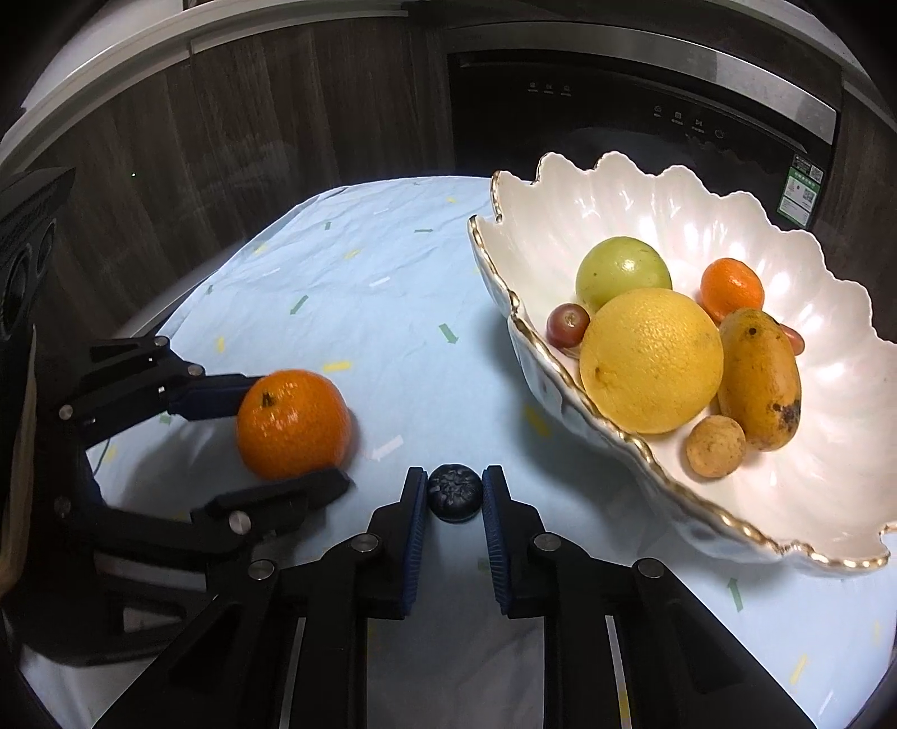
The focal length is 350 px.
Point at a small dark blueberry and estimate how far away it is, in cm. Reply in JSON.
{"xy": [454, 494], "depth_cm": 11.4}
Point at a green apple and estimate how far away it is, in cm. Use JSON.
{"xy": [623, 270], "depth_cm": 13.2}
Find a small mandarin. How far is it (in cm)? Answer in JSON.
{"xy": [732, 286], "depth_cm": 14.4}
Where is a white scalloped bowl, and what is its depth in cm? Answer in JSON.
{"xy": [561, 387], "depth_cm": 7.5}
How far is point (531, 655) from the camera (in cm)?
8.6
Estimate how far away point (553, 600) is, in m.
0.06
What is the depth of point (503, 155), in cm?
48.1
